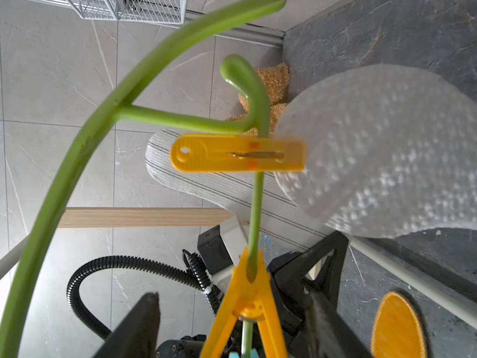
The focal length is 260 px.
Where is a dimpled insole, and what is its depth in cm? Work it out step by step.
Pixel: (418, 160)
Edge pixels: (438, 227), (440, 77)
Size in the image = √((440 - 438)² + (227 - 77)²) = 150 px
Actual size ≈ 7.0 cm
Distance = focal length · actual size / size in the image = 260 · 7.0 / 150 = 12.1 cm
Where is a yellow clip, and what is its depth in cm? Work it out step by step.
Pixel: (201, 152)
Edge pixels: (170, 153), (305, 153)
Size in the image = 305 - 170 = 135 px
Actual size ≈ 5.3 cm
Distance = focal length · actual size / size in the image = 260 · 5.3 / 135 = 10.2 cm
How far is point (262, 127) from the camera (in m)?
0.106
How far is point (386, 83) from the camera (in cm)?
11.4
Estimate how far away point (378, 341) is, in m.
0.351
